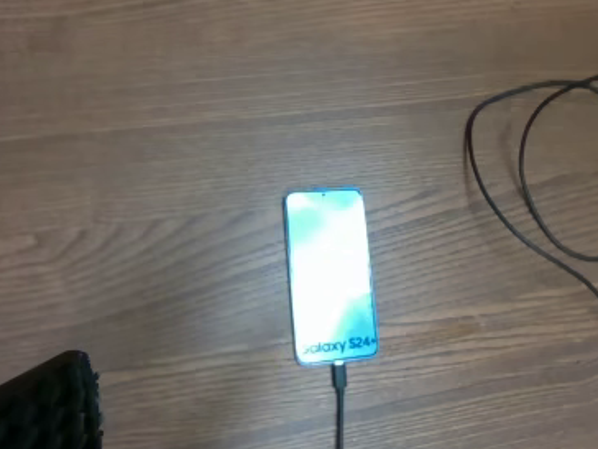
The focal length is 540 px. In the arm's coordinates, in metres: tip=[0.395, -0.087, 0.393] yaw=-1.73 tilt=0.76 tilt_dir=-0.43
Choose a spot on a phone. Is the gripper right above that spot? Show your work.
Phone: at (326, 221)
Going straight down, the gripper lands at: (241, 348)
Gap right in the picture ≈ 0.071 m
Gap up in the picture ≈ 0.117 m
Picture right, in the arm's axes = (cos(yaw), sin(yaw)) = (cos(-1.73), sin(-1.73)) = (-0.159, -0.987)
Picture up, in the arm's axes = (-sin(yaw), cos(yaw)) = (0.987, -0.159)
Move = gap right · picture right + gap up · picture up = 0.071 · (-0.159, -0.987) + 0.117 · (0.987, -0.159) = (0.104, -0.089) m
Goal = tip + move = (0.395, -0.087) + (0.104, -0.089) = (0.499, -0.176) m
Distance to move = √(0.104² + (-0.089)²) = 0.137 m
Lined up (within 0.02 m)? 0.137 ≥ 0.02, so no
